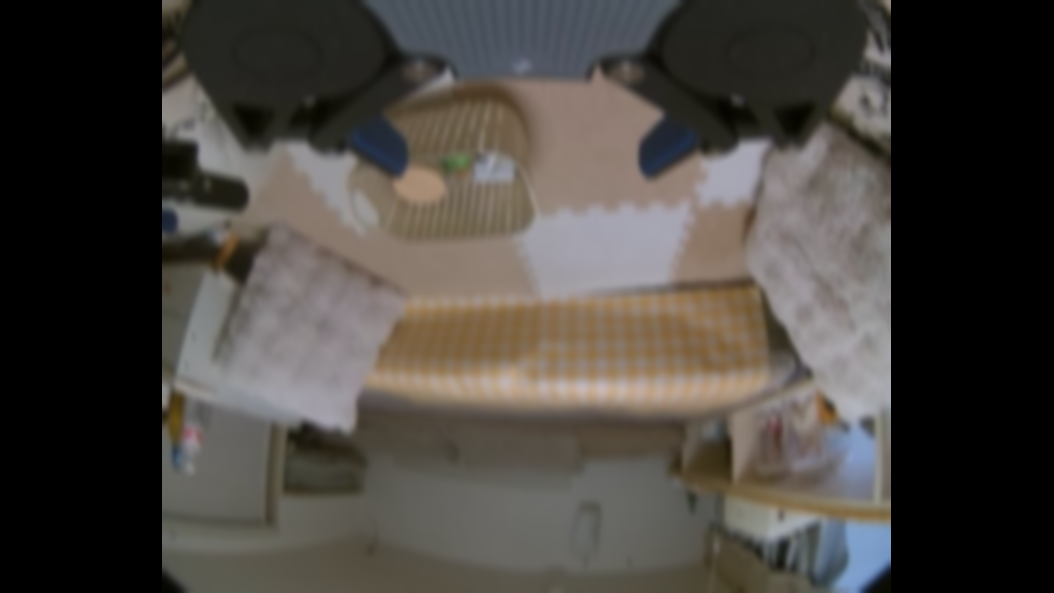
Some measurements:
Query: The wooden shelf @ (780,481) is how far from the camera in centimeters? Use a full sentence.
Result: Relative to the camera, the wooden shelf @ (780,481) sits at a depth of 69.2cm.
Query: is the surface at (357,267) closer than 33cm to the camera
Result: no
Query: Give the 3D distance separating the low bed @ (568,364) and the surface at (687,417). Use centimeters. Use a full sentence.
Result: Measured in 3D, the distance from the low bed @ (568,364) to the surface at (687,417) is 109.1cm.
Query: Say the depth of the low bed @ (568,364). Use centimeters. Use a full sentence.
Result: The estimated depth of the low bed @ (568,364) from the camera is 69.3cm.
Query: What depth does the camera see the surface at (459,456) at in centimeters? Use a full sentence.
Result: From where the picture was taken, the surface at (459,456) is about 204.5cm away.
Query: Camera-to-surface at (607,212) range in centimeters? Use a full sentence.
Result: The distance from the camera to the surface at (607,212) is 50.9cm.
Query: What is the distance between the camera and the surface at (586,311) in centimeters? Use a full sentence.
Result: The surface at (586,311) appears at a camera distance of 75.0cm.
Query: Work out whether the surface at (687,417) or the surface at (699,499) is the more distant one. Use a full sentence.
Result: As for the surface at (687,417) and the surface at (699,499), the farther away is the surface at (699,499).
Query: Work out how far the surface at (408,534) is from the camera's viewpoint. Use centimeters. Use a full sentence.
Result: The surface at (408,534) appears at a camera distance of 188.2cm.
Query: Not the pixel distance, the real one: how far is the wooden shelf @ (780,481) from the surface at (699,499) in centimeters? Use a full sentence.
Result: The straight-line distance between the wooden shelf @ (780,481) and the surface at (699,499) is 125.9cm.
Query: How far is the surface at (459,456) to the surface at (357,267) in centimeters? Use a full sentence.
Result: The real-world distance between the surface at (459,456) and the surface at (357,267) is approximately 172.9cm.
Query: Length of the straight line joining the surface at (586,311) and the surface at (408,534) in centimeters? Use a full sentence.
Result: The distance from the surface at (586,311) to the surface at (408,534) is 216.9cm.
